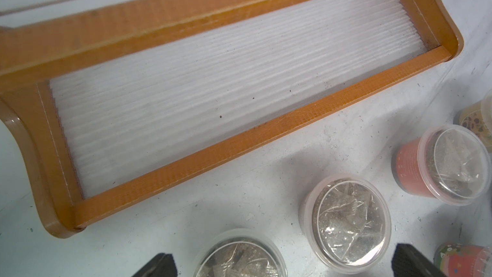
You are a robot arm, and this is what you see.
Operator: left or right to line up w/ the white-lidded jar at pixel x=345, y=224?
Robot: right
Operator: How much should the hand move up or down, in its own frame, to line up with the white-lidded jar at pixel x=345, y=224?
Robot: down: 6.3 centimetres
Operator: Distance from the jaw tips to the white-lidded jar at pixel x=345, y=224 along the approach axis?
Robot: 7.6 centimetres
